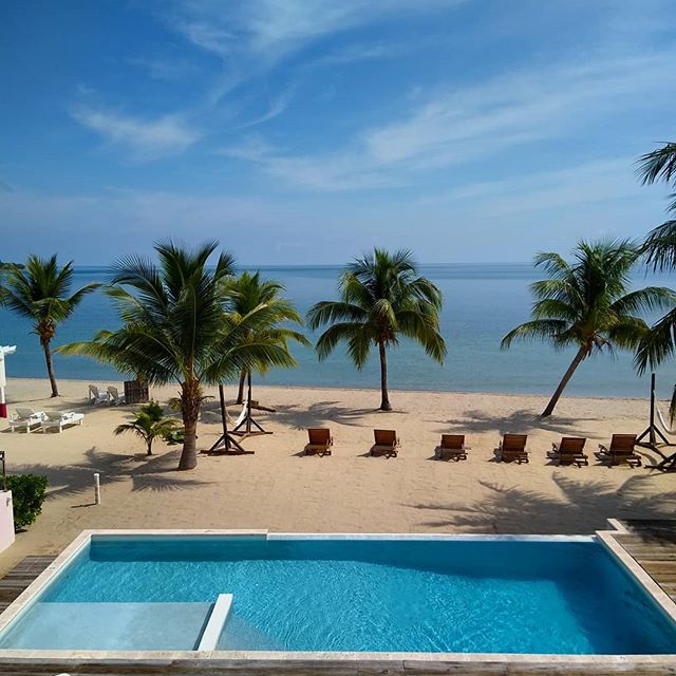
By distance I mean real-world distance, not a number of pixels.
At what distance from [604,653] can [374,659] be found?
274 centimetres

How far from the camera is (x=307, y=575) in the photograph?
8.47m

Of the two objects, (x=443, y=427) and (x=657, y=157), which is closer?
(x=657, y=157)

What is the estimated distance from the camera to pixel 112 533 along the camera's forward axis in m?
9.16

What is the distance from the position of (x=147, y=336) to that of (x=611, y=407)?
17211 millimetres

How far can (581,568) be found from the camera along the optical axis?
8523 millimetres

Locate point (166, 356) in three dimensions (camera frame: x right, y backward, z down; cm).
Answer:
(-341, -1208, 37)

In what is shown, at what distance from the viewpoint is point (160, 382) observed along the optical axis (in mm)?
12461

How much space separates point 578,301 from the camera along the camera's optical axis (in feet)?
57.8

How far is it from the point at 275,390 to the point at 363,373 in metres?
9.31

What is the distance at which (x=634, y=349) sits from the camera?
18062 millimetres

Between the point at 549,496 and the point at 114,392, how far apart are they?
565 inches

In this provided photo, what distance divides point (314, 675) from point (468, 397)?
18.3 meters

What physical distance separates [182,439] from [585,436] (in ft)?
33.9

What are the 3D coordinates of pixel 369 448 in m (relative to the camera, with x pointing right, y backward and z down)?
(0.75, -14.55, 2.64)

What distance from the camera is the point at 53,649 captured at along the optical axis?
649cm

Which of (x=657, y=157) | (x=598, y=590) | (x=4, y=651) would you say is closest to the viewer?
(x=4, y=651)

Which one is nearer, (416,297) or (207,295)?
(207,295)

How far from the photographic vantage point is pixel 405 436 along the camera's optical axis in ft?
51.7

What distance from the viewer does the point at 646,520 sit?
31.1ft

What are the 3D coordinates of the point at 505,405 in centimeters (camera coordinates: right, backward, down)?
(590, -2142, 236)

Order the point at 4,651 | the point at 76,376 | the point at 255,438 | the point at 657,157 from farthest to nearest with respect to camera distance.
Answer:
the point at 76,376 → the point at 255,438 → the point at 657,157 → the point at 4,651

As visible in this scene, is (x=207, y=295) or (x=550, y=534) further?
(x=207, y=295)
